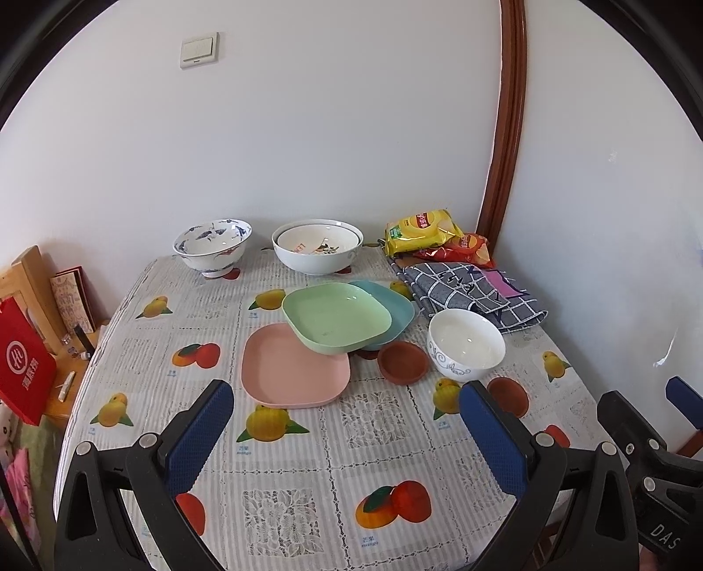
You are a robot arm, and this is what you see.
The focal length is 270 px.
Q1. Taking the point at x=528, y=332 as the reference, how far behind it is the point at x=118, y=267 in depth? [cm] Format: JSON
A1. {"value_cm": 12.0}

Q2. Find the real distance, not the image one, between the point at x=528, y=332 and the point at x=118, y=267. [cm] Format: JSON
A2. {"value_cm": 106.0}

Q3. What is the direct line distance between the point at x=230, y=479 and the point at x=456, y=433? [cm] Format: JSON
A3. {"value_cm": 27.8}

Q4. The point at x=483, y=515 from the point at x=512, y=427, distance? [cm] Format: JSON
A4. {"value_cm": 26.0}

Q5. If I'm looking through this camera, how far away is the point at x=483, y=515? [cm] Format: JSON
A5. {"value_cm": 20.8}

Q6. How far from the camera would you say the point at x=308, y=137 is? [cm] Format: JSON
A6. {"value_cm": 53.5}

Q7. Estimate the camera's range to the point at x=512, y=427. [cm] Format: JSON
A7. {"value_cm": 7.2}

